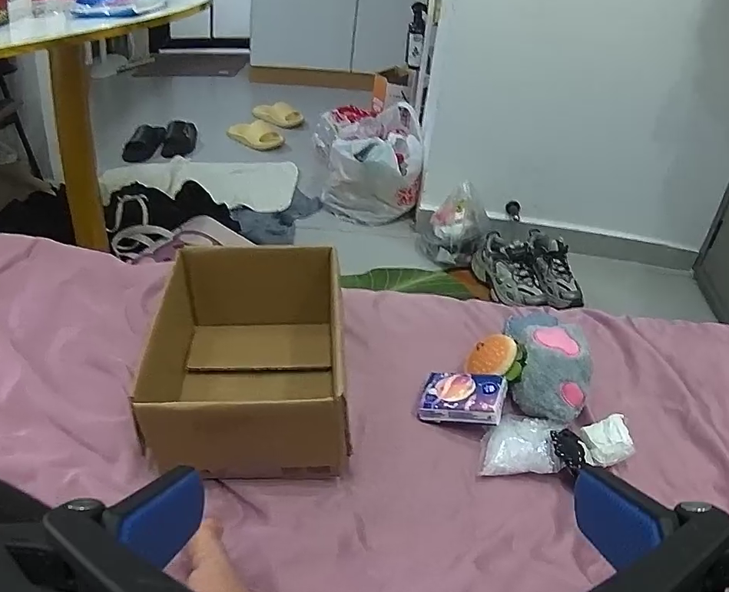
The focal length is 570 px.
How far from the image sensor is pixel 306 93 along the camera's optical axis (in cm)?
243.2

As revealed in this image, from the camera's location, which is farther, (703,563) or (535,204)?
(535,204)

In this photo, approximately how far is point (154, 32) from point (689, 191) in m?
2.754

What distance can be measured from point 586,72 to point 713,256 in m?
0.687

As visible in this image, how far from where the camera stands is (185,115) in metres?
2.182

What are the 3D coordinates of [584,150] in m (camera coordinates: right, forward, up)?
(0.593, 1.441, 0.405)

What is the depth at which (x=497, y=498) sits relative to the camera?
1.398ft

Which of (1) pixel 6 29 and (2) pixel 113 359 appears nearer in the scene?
(2) pixel 113 359

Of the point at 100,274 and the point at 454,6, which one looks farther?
the point at 454,6

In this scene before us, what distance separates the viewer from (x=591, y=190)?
1.508m

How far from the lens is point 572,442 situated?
43.8cm

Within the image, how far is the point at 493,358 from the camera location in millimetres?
517

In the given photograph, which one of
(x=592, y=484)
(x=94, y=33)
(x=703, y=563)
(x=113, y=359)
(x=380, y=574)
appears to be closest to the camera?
(x=703, y=563)

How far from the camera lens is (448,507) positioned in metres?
0.420

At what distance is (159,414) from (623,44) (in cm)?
138.9

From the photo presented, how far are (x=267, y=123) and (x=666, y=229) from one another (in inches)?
54.52

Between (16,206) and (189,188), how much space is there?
0.471 m

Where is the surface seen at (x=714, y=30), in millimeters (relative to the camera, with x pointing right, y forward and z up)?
(891, 1164, 712)

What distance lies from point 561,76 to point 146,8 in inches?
40.50

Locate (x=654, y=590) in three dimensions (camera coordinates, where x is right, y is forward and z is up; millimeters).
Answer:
(40, 64, -40)

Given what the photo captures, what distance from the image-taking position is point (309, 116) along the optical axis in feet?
7.214

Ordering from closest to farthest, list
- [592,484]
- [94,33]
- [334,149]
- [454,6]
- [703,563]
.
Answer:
1. [703,563]
2. [592,484]
3. [94,33]
4. [454,6]
5. [334,149]

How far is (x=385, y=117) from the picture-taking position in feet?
5.249
